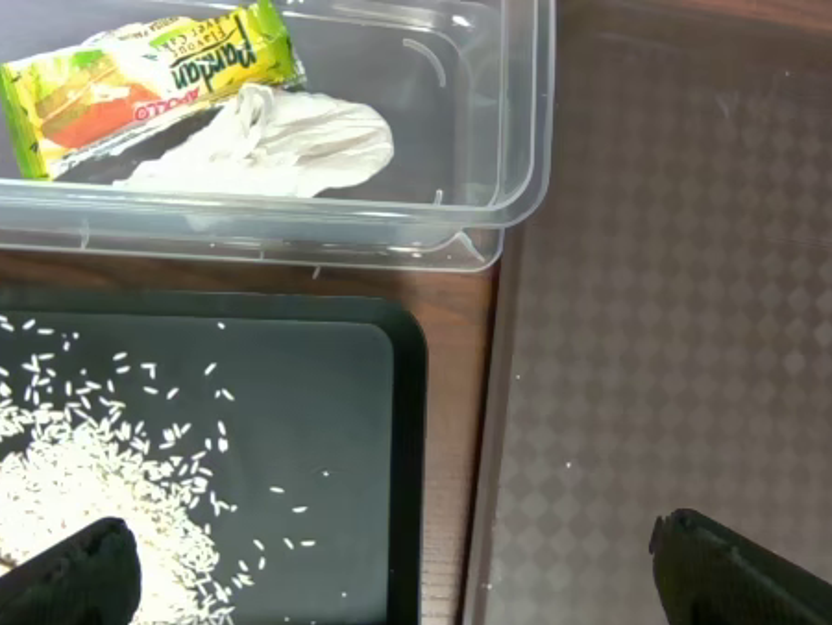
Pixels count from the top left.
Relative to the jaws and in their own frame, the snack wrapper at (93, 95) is 13.6cm left, 5.0cm up and 22.1cm forward.
